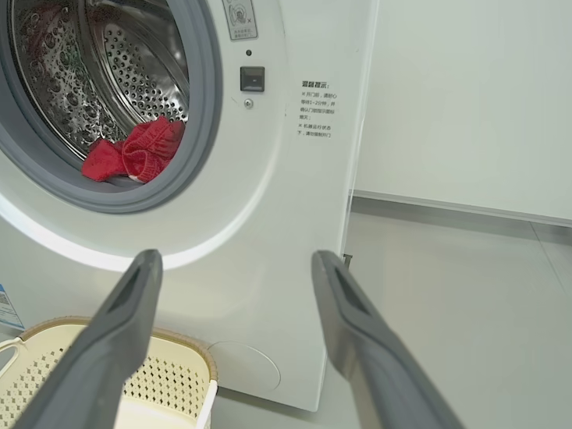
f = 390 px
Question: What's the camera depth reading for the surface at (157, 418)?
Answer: 51.5 cm

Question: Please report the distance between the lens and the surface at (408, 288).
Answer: 86.5 cm

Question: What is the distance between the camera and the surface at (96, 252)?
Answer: 48.9 cm

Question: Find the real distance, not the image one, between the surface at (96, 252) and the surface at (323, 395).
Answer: 41.6 cm

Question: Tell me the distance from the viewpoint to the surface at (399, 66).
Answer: 94.0 cm

